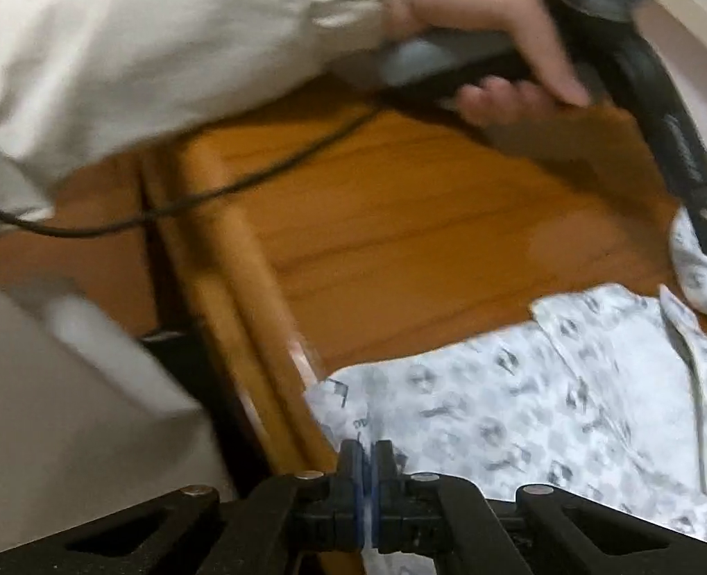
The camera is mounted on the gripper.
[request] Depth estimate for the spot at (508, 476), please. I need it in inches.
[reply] Depth: 7.4in.
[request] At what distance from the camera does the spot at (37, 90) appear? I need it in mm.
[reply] Estimated at 215mm.
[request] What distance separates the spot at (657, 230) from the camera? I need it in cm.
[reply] About 30.6cm.
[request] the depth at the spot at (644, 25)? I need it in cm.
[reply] It's 42.4cm away.
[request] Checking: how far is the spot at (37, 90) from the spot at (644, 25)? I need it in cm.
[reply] Roughly 52.4cm.
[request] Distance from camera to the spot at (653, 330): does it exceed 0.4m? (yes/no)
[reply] no
